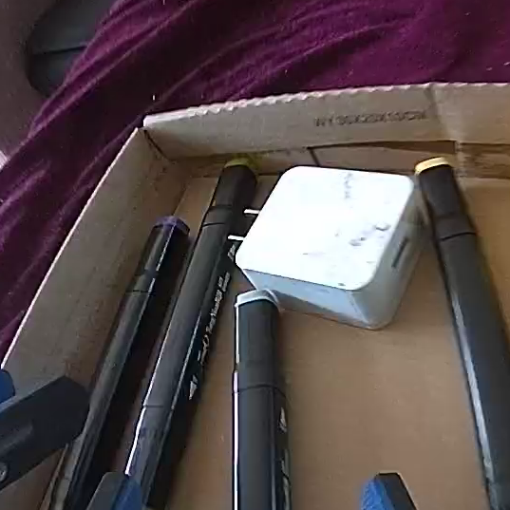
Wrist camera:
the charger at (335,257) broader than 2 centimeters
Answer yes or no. Yes
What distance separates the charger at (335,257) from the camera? 16.7 centimeters
